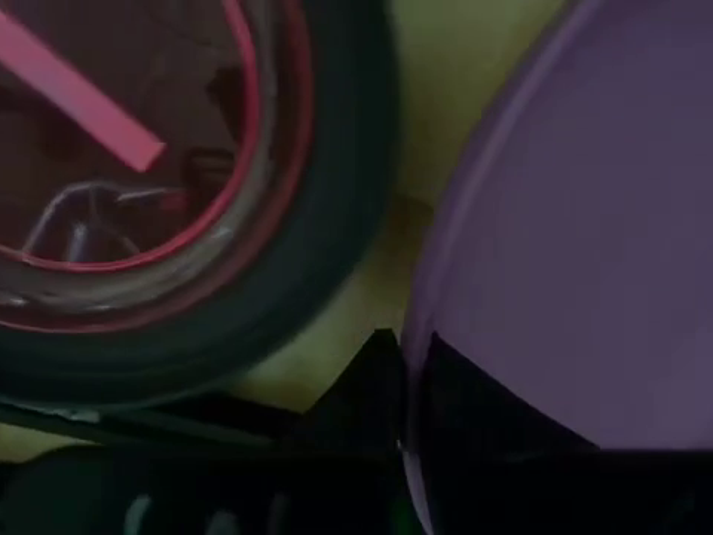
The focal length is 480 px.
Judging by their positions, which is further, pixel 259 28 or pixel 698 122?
pixel 259 28

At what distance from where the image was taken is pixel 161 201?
16.9 centimetres

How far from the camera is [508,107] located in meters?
0.089

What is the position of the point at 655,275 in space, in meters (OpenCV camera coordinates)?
(0.089, 0.002, 0.140)

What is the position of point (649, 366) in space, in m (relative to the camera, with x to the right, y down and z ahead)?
(0.095, 0.032, 0.153)

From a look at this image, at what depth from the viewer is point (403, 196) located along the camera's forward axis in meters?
0.182

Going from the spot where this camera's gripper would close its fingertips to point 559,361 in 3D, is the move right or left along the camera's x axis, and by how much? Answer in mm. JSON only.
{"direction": "right", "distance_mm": 46}

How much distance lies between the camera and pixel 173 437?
18.8 cm

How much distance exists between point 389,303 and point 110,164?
0.373ft

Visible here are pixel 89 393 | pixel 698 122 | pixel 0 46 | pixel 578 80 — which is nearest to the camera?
pixel 578 80

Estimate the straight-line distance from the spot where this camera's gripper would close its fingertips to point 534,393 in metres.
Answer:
0.048

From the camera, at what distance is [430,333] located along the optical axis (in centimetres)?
9.7

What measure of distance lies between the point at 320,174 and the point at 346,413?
11.6 cm

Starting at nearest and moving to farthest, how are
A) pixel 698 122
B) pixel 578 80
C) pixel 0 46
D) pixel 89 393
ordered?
pixel 578 80 < pixel 698 122 < pixel 0 46 < pixel 89 393

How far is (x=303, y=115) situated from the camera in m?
0.163

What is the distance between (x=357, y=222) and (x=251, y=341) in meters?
0.059

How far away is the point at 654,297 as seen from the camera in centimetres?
14.3

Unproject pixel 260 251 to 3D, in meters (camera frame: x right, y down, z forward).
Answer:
(-0.035, -0.006, 0.176)

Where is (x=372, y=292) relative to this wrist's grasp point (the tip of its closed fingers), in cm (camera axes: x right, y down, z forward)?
(-0.6, -1.0, 8.5)

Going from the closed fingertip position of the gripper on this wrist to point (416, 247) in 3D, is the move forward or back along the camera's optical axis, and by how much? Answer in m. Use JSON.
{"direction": "forward", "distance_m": 0.079}

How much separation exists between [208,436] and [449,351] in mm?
135

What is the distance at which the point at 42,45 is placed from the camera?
15.3 centimetres

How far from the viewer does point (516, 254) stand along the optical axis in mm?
116

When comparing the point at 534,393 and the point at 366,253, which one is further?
the point at 366,253

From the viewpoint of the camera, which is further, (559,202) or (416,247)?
(416,247)

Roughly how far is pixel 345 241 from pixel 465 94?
69mm
